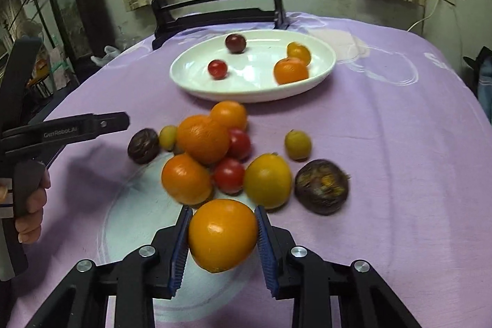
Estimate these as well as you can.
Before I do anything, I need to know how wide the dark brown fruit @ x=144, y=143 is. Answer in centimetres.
4.1 centimetres or so.

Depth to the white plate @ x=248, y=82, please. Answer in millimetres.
About 290 millimetres.

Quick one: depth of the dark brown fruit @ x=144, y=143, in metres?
0.225 metres.

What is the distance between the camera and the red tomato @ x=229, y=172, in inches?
Somewhere near 6.8 inches.

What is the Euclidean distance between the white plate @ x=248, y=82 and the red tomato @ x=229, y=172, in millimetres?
That's roughly 170 millimetres.

